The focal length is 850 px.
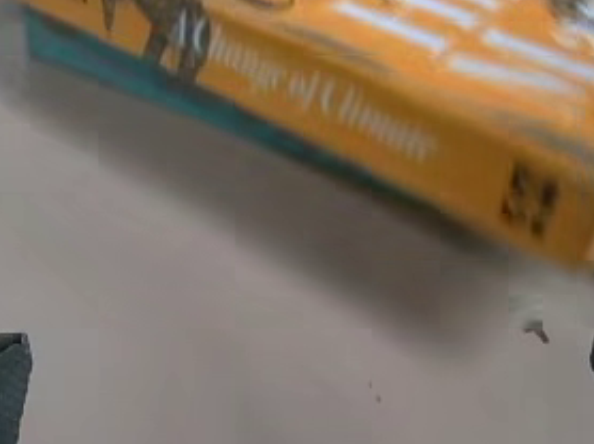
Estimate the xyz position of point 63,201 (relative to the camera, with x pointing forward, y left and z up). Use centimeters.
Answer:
(24.9, 7.0, 0.6)

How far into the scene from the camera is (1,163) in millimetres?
260

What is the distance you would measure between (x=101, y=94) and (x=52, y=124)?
0.025 meters

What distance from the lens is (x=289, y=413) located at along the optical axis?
0.197 m

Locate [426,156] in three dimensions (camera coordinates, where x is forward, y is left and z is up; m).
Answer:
(0.218, -0.032, 0.016)

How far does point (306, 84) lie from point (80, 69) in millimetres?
109

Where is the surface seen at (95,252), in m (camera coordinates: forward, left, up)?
(0.232, 0.056, -0.009)

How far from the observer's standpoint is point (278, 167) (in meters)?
0.278

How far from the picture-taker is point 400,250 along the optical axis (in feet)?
0.828

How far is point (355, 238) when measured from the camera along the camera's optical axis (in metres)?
0.254

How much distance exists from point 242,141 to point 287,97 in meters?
0.053

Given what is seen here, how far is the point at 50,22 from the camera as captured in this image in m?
0.295

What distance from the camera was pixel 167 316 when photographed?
8.55 inches

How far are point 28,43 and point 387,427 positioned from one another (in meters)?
0.198

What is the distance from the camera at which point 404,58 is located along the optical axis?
22.6cm

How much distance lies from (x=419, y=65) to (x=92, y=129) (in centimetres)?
11.4

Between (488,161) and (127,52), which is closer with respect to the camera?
(488,161)

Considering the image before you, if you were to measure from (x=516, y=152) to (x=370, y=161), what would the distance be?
41mm

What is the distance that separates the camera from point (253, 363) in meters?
0.208

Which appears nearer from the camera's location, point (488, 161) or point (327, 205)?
point (488, 161)
